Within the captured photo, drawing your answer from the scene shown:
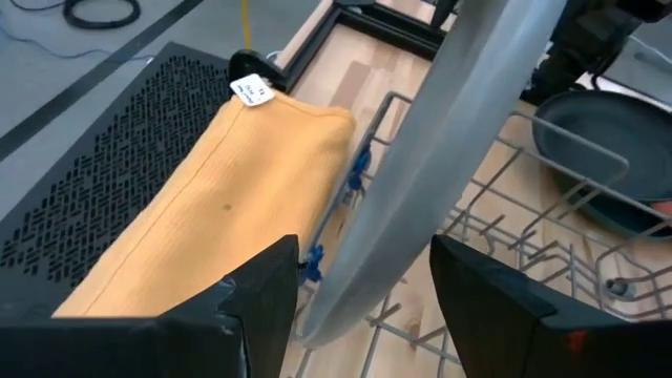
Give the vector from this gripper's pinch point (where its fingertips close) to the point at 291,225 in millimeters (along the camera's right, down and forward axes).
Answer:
(-54, 11, 206)

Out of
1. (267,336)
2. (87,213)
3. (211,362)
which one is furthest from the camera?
(87,213)

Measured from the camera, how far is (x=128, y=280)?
253 millimetres

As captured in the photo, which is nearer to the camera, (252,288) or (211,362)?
(211,362)

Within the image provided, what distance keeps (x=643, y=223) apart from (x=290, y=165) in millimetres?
445

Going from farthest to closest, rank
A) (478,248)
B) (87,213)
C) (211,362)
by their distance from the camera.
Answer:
(87,213), (478,248), (211,362)

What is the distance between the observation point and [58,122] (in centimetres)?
115.8

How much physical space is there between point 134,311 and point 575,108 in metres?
0.592

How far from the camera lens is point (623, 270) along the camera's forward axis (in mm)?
412

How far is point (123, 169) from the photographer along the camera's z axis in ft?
1.803

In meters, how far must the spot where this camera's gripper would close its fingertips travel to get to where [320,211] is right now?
0.226

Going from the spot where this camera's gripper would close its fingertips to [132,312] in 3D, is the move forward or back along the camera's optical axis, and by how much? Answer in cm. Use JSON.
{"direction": "forward", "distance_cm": 13.4}

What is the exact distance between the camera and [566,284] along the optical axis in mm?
381

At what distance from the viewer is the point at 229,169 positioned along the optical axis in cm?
33.2

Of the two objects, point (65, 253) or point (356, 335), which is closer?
point (356, 335)

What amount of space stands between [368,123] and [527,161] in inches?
9.33

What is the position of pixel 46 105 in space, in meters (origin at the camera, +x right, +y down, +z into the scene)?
(-1.029, -0.307, 1.183)

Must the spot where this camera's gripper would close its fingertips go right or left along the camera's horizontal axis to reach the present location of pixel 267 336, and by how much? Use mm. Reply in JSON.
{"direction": "left", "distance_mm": 24}

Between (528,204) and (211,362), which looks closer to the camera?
(211,362)

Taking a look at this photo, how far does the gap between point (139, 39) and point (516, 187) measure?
1.626m

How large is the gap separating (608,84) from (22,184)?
5.049ft

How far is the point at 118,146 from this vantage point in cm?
57.0

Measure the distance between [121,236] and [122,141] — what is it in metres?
0.366

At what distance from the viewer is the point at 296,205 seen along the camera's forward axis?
32.6cm

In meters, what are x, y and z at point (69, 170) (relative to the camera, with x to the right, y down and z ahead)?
(-0.422, -0.034, 0.526)

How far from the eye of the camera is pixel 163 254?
0.273 meters

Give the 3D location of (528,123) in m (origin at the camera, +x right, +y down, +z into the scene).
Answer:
(0.297, -0.108, 0.529)
